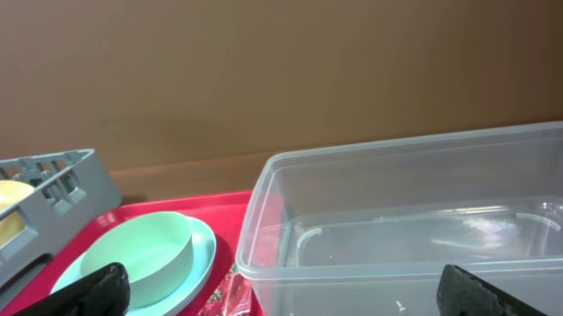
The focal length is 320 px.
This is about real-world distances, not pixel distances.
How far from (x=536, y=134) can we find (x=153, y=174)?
605mm

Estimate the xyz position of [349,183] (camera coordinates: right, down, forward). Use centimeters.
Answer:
(7.8, 2.9, 36.7)

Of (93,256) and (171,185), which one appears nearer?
(93,256)

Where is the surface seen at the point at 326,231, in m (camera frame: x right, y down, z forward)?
(0.054, 0.087, 0.381)

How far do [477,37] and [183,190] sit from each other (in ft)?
1.772

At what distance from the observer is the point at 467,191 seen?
357 millimetres

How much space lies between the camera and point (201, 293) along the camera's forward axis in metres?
0.322

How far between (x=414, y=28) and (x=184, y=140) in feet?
1.505

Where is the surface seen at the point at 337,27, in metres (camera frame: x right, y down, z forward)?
(0.091, -0.210, 0.519)

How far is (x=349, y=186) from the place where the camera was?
1.208 feet

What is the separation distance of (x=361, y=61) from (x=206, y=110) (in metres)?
0.294

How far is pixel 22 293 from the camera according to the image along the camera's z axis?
367mm

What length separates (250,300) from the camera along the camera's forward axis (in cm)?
30.1

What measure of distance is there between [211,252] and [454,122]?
0.470 meters

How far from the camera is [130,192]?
0.585 meters

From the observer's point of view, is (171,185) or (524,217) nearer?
(524,217)

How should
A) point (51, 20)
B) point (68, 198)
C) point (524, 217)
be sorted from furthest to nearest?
point (51, 20)
point (68, 198)
point (524, 217)

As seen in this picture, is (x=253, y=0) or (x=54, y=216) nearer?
(x=54, y=216)

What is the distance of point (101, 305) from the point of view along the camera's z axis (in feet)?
0.266

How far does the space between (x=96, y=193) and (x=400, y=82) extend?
525mm

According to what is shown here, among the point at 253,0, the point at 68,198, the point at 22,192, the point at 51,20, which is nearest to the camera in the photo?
the point at 22,192

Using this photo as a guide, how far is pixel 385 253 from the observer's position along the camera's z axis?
334mm

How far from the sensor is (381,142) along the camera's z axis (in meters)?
0.346
